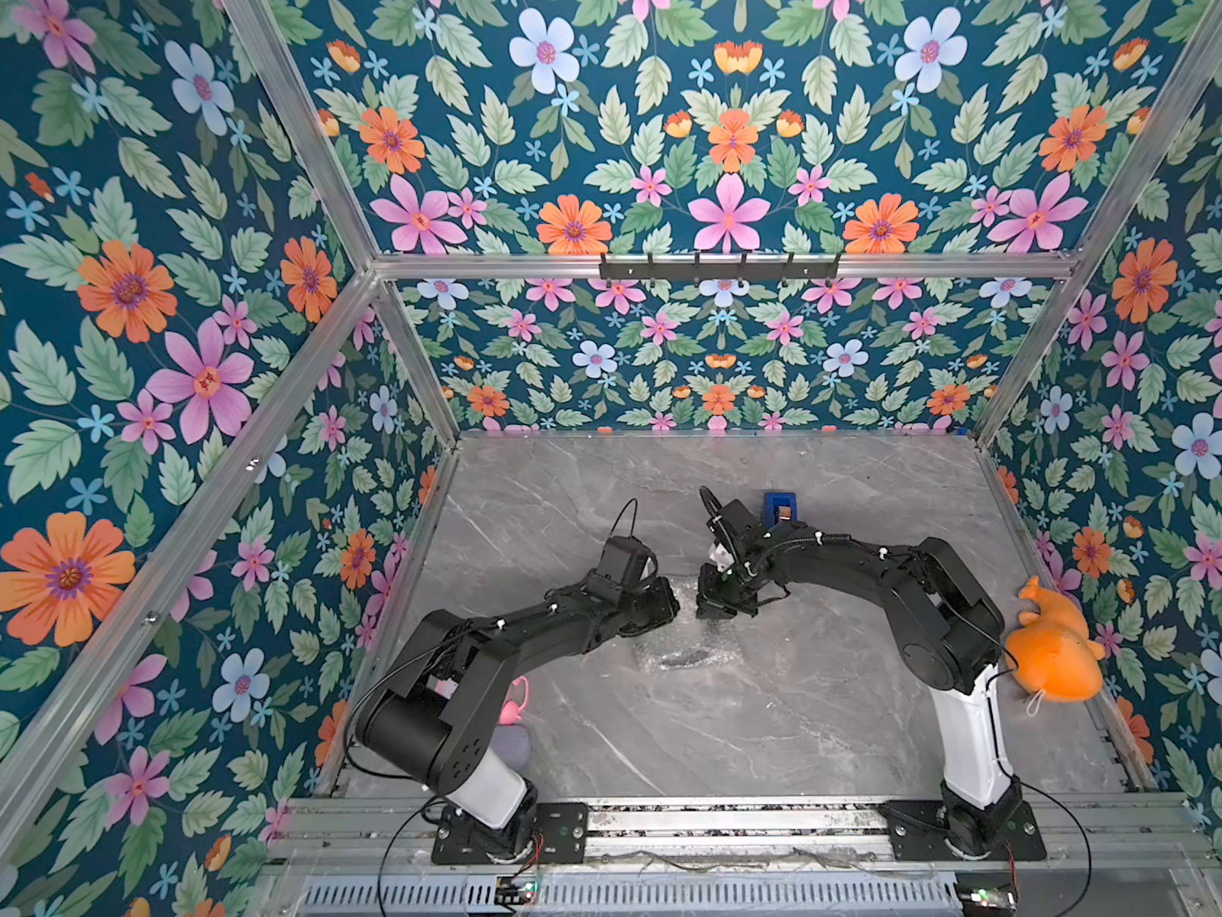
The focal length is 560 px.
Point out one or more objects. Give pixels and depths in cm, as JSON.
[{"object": "black dinner plate", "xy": [691, 657], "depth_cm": 88.6}]
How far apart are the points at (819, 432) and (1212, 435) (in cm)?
66.0
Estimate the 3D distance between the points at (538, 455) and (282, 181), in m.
0.61
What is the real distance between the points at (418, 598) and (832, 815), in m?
0.75
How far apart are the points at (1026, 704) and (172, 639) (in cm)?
110.0
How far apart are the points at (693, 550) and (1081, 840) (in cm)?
66.9
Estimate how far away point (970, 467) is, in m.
1.18
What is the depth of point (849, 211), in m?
0.89
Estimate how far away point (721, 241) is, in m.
0.93
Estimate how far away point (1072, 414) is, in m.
1.00
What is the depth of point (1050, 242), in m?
0.94
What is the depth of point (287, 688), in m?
0.79
